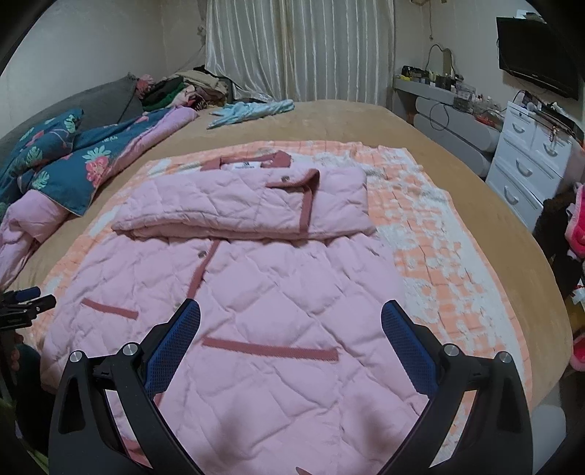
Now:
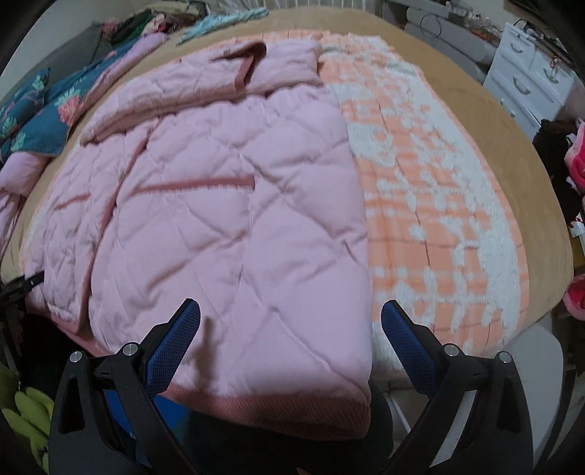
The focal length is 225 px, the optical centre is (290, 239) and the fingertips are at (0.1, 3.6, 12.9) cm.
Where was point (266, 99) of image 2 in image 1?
[327, 246]
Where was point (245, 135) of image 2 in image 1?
[322, 302]
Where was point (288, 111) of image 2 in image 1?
[356, 272]
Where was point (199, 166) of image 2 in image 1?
[281, 331]
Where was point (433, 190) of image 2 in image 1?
[465, 337]
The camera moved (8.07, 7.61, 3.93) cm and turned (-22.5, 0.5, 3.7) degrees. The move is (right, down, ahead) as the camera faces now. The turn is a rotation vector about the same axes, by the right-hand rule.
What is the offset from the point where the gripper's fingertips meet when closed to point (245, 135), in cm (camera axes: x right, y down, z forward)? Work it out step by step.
Match in image 1: (322, 302)
Lens distortion: too large to triangulate
Estimated depth ≈ 21.4 cm
Right of the camera ≈ -4.8 cm
Down from the camera ≈ -11.0 cm
Offset = (right, down, depth) - fingertips = (-4.8, -11.0, 21.4) - (0.1, 3.6, 12.9) = (-4.9, -14.6, 8.5) cm
Is that point where the fingertips would close? no
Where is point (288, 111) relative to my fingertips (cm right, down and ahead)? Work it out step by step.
Match in image 1: (356, 272)
Lens distortion: too large to triangulate
Estimated depth ≈ 22.6 cm
Right of the camera ≈ -0.2 cm
Down from the camera ≈ -14.6 cm
Offset = (right, down, depth) - fingertips = (-0.2, -14.6, 22.6) - (0.1, 3.6, 12.9) = (-0.3, -18.2, 9.7) cm
Is that point where the fingertips would close? no
